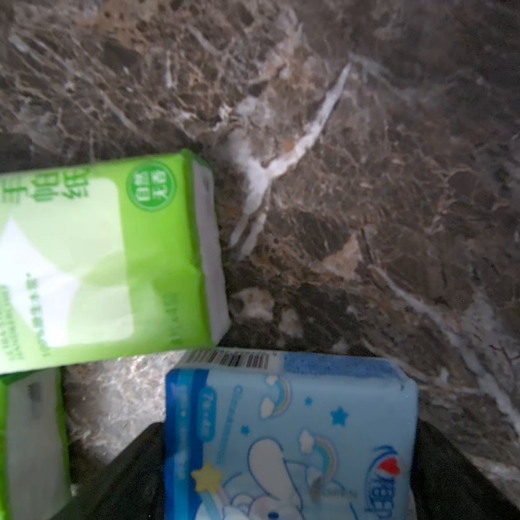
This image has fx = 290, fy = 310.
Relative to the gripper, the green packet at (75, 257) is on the left.
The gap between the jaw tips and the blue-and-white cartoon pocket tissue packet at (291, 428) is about 0.8 in.
